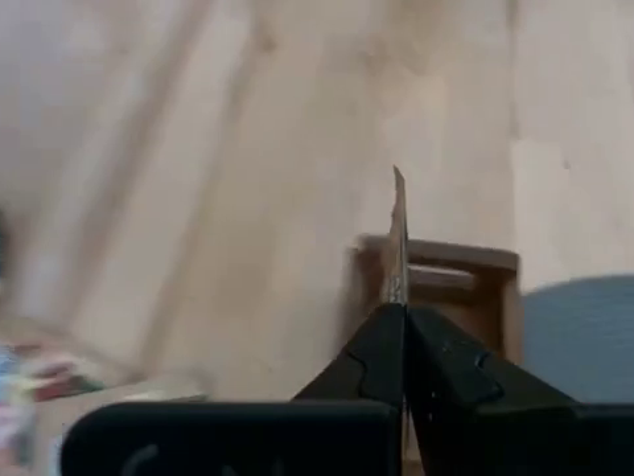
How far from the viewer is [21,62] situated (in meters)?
0.323

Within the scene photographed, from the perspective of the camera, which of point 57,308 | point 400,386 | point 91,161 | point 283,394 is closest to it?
point 400,386

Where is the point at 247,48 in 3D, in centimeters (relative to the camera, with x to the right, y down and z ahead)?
(-5.0, -13.9, 32.3)

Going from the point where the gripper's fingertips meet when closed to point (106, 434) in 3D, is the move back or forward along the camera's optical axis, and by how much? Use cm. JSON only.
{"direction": "back", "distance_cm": 6.9}

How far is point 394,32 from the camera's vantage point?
1.072 feet

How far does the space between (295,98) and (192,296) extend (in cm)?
15.0

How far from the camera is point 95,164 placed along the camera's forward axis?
11.12 inches

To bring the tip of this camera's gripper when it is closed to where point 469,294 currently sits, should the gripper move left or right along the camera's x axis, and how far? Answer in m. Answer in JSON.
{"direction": "right", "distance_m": 0.052}

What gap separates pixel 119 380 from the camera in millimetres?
223

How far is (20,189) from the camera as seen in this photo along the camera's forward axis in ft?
0.908

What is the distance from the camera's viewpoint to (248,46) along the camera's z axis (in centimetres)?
32.4

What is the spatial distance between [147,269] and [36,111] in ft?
0.475

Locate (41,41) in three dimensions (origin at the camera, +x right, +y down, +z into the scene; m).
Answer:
(-0.197, -0.141, 0.332)

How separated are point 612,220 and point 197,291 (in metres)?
0.251

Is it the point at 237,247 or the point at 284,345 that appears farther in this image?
the point at 237,247

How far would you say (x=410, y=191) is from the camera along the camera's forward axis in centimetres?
26.5

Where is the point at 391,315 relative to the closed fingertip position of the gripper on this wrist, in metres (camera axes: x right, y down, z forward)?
(-0.005, -0.002, -0.014)

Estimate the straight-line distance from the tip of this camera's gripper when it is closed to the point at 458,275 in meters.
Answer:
0.097

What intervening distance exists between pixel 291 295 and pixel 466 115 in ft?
0.563

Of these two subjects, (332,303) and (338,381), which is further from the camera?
(332,303)

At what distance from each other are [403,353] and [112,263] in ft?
0.715

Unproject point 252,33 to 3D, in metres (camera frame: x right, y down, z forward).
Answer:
(-0.047, -0.153, 0.330)

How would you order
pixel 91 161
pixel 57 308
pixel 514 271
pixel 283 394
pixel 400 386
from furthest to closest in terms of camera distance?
pixel 91 161 → pixel 57 308 → pixel 283 394 → pixel 514 271 → pixel 400 386

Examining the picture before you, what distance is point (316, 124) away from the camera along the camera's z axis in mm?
290

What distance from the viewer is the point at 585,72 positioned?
30.4 centimetres

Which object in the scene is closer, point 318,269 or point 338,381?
point 338,381

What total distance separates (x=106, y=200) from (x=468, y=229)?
21.7 cm
